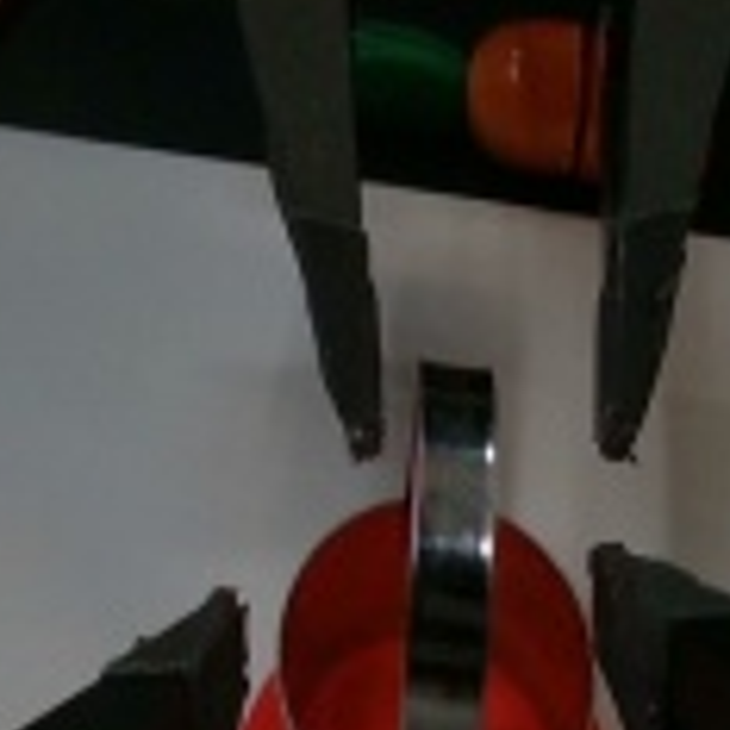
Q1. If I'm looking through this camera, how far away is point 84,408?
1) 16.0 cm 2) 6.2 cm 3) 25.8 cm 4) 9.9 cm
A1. 3

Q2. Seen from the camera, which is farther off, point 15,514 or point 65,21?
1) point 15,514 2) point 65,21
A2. 2

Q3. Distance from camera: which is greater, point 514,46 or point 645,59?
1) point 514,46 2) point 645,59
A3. 1

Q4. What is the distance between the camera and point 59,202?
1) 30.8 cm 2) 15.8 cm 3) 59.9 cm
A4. 1

